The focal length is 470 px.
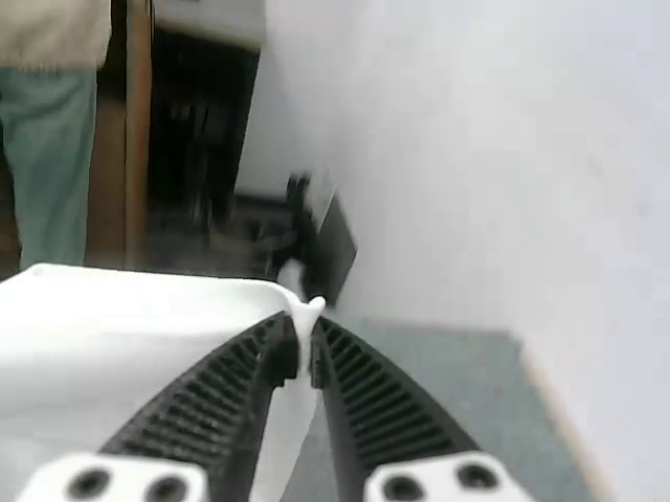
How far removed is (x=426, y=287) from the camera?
0.875m

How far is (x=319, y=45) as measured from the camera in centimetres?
139.6

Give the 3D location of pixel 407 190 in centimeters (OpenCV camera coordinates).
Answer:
(15.8, -10.9, 95.6)

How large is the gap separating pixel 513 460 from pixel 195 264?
129.1 cm

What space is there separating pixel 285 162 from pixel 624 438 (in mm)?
1401

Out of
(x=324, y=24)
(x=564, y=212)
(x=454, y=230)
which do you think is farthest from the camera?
(x=324, y=24)

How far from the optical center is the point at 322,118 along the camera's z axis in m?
1.414

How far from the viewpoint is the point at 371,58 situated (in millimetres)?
1127

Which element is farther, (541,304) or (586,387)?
(541,304)

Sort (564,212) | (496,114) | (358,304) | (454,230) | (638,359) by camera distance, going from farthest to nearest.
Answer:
(358,304), (454,230), (496,114), (564,212), (638,359)

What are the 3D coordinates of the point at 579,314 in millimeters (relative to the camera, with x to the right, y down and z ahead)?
(292, 81, 557)

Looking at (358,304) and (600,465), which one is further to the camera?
(358,304)

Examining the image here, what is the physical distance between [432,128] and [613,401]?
53.9 centimetres

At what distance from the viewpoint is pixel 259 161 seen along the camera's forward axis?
1.937m

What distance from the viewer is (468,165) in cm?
77.0

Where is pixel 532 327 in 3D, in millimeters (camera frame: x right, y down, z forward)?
(267, 109, 626)

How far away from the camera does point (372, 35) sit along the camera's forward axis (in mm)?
1120

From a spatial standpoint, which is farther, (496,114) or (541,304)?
(496,114)

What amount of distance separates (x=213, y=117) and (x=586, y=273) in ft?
4.866

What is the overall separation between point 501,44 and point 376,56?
0.453 meters

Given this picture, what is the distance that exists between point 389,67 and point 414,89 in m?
0.127

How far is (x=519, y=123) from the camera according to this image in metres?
0.661

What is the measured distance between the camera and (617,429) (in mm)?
505
